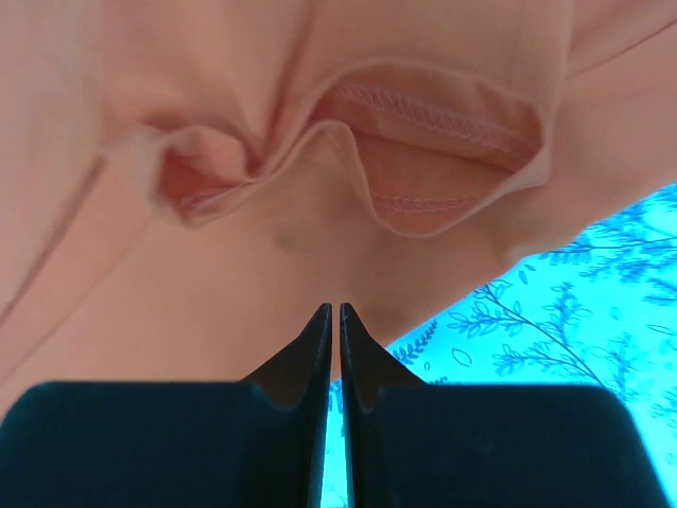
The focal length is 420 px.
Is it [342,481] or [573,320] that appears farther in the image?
[342,481]

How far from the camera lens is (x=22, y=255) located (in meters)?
0.187

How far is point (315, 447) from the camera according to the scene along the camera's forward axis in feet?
0.266

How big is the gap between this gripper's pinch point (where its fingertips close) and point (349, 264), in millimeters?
20

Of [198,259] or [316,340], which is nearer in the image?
[316,340]

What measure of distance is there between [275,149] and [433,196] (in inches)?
2.12

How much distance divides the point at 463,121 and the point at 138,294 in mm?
152

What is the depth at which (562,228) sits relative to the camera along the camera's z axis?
0.138 metres

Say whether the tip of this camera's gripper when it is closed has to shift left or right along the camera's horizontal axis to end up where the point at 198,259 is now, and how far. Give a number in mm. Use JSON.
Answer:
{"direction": "left", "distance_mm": 57}

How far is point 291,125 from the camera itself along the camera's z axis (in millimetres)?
134

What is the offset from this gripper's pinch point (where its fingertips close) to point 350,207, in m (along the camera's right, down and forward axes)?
(0.006, -0.037, 0.001)

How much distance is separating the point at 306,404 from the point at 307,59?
0.351ft

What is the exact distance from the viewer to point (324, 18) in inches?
4.91

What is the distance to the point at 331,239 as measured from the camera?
0.511 ft

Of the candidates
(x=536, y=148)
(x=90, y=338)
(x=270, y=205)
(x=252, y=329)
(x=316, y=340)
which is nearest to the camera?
(x=316, y=340)

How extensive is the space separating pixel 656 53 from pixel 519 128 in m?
0.042

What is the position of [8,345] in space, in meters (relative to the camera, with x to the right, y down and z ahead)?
(-0.170, 0.045, 0.212)

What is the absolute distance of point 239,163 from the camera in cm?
13.5

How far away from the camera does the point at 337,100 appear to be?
127mm

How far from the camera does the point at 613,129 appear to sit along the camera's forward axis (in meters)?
0.126

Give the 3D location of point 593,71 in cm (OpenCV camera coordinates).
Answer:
(7.6, -5.6, 12.3)

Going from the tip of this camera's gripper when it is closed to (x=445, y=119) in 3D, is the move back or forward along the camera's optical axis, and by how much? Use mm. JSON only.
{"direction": "back", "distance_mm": 23}

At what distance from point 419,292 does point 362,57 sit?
84 mm

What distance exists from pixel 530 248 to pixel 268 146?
0.097 metres

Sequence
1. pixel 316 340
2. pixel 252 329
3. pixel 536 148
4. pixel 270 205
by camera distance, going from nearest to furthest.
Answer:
1. pixel 316 340
2. pixel 536 148
3. pixel 270 205
4. pixel 252 329

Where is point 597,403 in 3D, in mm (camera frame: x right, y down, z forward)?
(21, 12, 33)
